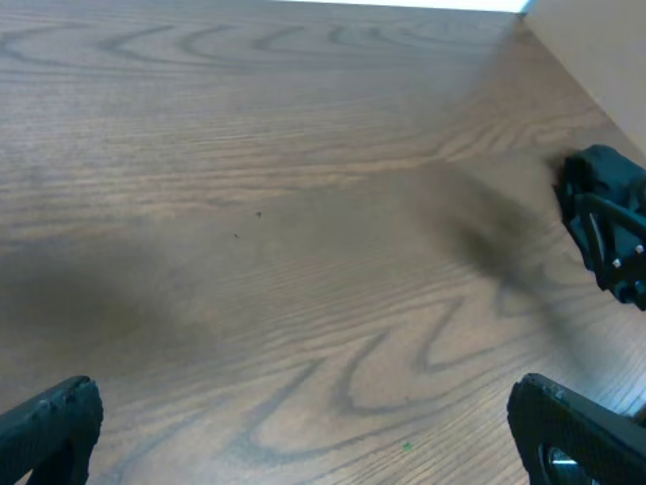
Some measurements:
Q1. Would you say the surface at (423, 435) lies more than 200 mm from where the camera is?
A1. Yes.

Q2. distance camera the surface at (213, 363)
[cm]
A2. It's about 36.8 cm away.

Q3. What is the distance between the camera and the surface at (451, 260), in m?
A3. Roughly 0.527 m.

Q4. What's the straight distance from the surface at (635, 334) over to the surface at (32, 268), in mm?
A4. Approximately 696 mm.

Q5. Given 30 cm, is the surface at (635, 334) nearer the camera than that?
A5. No.

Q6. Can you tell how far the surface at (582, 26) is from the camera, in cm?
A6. I'd say 89.9 cm.

